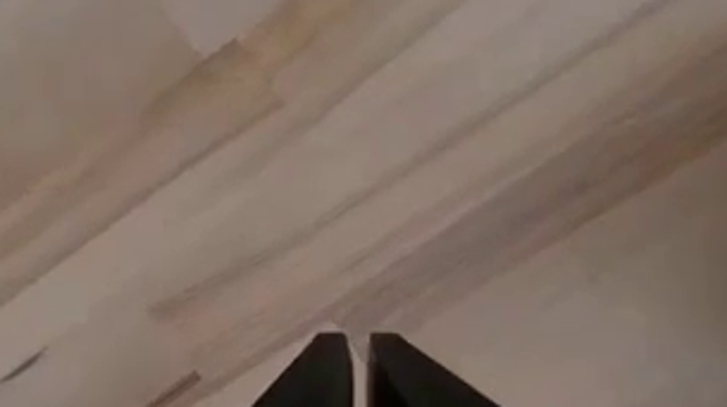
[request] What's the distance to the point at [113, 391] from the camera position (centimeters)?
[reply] 26.7 cm
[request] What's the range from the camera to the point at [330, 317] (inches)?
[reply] 10.5 in
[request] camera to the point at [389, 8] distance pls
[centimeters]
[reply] 24.3 cm
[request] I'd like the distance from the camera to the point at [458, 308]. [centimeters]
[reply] 26.9 cm
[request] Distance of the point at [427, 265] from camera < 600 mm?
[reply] yes
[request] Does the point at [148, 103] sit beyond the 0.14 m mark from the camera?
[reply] yes
